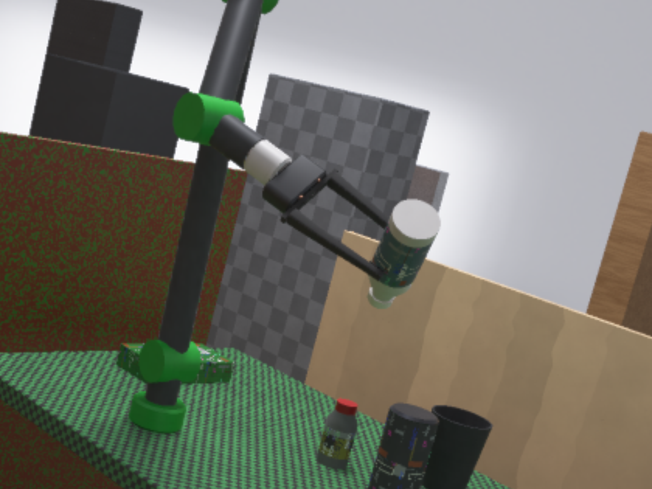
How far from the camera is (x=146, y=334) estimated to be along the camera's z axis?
1.847 meters

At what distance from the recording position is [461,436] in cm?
139.8

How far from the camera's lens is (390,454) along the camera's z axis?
1.329 metres

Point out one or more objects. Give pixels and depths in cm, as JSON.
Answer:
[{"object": "cup", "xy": [455, 450], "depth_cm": 140.3}, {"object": "bottle", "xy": [402, 250], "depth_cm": 106.7}, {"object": "can", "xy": [402, 455], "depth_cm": 132.2}]

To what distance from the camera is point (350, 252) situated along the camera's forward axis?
1111 mm

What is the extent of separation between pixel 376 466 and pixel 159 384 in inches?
12.20

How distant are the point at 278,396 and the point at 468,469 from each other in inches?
15.01

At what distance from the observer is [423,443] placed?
1.324 m

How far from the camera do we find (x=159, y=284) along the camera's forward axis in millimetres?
1836

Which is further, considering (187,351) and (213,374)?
(213,374)

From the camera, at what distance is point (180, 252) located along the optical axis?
135.0cm

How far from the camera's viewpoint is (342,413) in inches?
55.46

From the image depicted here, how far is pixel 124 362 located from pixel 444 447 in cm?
52.4

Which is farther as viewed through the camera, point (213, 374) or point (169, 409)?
point (213, 374)

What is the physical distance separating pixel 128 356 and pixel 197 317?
13.88 inches

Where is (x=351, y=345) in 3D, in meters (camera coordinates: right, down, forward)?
(0.051, 0.203, 2.052)

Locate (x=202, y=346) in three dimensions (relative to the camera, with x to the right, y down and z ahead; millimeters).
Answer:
(-210, 175, 1715)
